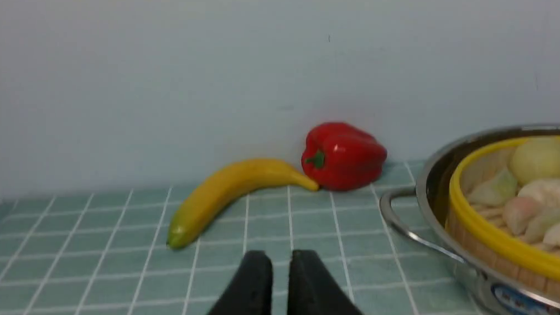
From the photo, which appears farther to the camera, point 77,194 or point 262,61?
point 77,194

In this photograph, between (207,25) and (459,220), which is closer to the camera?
(459,220)

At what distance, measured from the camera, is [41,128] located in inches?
21.67

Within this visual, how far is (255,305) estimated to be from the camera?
3.46 inches

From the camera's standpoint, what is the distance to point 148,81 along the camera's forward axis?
1.731ft

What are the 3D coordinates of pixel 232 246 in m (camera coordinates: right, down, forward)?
(-0.047, 0.088, 0.491)

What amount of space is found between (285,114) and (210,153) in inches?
3.90

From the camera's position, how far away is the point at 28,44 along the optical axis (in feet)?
1.64

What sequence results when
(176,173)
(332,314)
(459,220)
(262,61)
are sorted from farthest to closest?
(176,173) > (262,61) > (459,220) > (332,314)

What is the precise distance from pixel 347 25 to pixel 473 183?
199mm

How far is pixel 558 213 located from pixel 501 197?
5.0 cm

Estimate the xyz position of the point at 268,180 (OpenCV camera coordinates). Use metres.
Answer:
(-0.013, 0.026, 0.563)

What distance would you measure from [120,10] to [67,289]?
0.883 feet

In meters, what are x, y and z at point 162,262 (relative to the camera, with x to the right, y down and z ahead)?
(-0.113, 0.101, 0.478)

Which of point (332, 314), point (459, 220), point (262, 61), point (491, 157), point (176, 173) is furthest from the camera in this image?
point (176, 173)

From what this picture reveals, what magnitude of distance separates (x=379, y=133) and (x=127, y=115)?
0.28 meters

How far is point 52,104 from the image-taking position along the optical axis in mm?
536

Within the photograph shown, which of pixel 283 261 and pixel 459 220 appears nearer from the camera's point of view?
pixel 459 220

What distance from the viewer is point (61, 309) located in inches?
17.00

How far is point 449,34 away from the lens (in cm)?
52.7

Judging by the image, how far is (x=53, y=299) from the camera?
1.457 feet

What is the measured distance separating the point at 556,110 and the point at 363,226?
0.27 meters

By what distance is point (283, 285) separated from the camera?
44.0 cm
